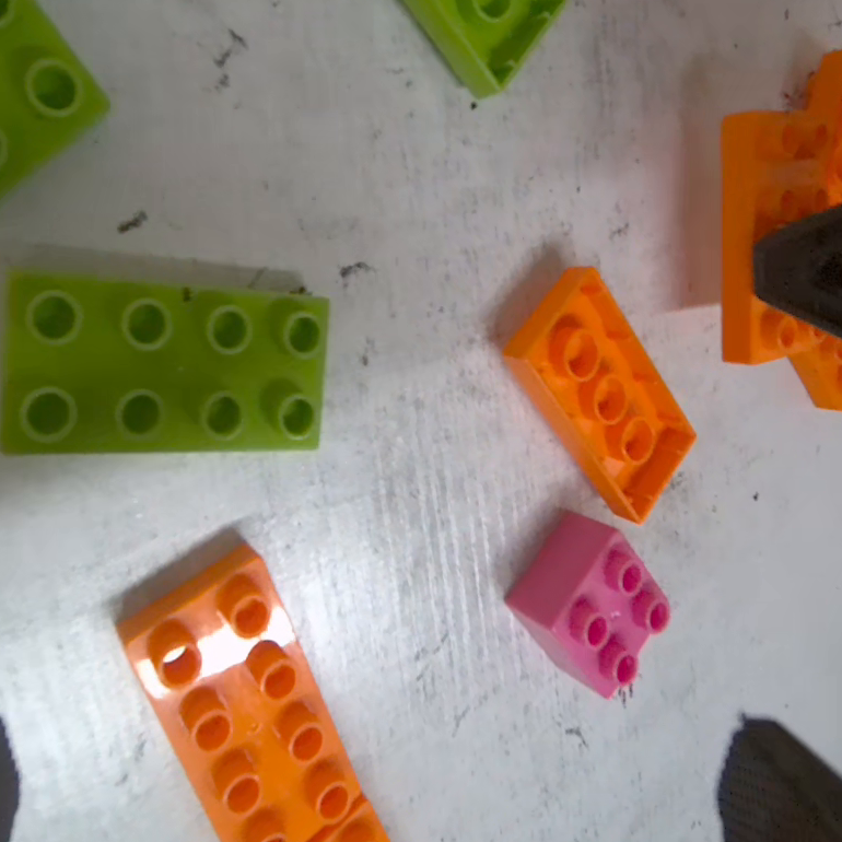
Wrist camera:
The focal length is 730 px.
In pixel coordinates where y counts downward from the top row, which of the pink brick at (587, 597) or the orange brick at (573, 355) has the larger y value?
1) the orange brick
2) the pink brick
Answer: 2) the pink brick
Between the orange brick at (573, 355) and the image centre, which has the larger pixel x-coordinate, the object or the centre?
1) the centre
2) the object
Answer: 2) the object
